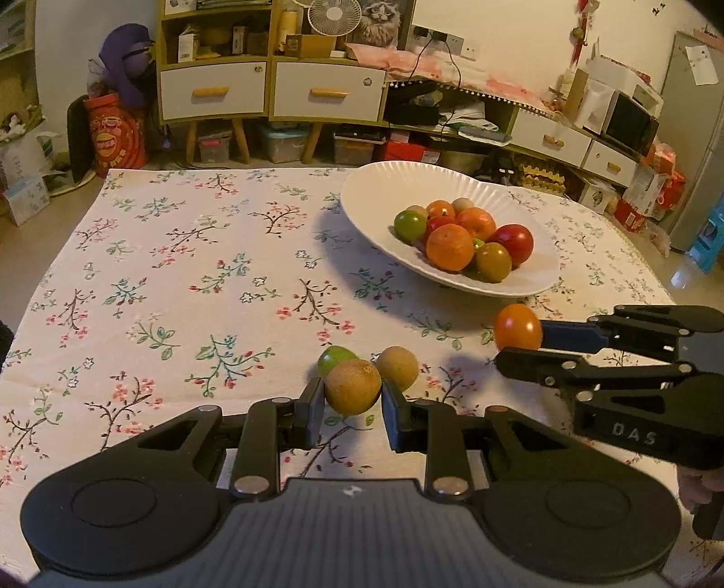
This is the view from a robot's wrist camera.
- Can you see whether the spot at 216,430 or the spot at 565,195 is farther from the camera?
= spot at 565,195
- Distance of the spot at 610,177 from the lens? I need it in inches.
= 49.5
- Estimate, in the real 3D scene, the distance from the spot at 302,164 to the spot at 360,410. I need it in inches.
= 46.0
- How far is the spot at 610,177 located from the spot at 216,430? I need it in inches.
= 76.4
- Depth to the spot at 478,61, please. I need it in inches.
= 42.8
- How far back from the lens is the spot at 302,164? I need it in inches.
= 45.0
- Who is nearer to the camera, the spot at 360,410 or the spot at 492,157?
= spot at 360,410
